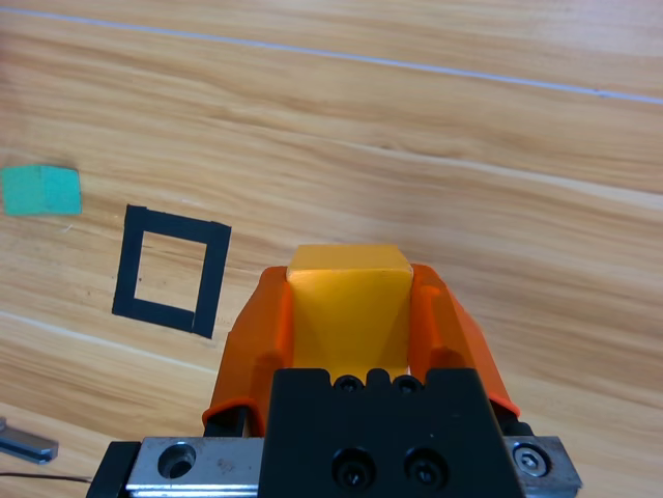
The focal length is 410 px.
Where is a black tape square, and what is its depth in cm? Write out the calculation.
Location: (141, 220)
Edges: (159, 324), (180, 216)
Size in pixels = sqrt((180 - 159)^2 + (324 - 216)^2) = 110 px
True size ≈ 10.1 cm
Distance from the camera = focal length * true size / size in pixels = 410 * 10.1 / 110 = 37.6 cm
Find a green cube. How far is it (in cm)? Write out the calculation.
Location: (35, 189)
Edges: (41, 165), (41, 214)
Size in pixels = 214 - 165 = 49 px
True size ≈ 4.0 cm
Distance from the camera = focal length * true size / size in pixels = 410 * 4.0 / 49 = 33.5 cm
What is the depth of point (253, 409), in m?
0.090
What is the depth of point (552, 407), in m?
0.320
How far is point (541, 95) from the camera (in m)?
0.304
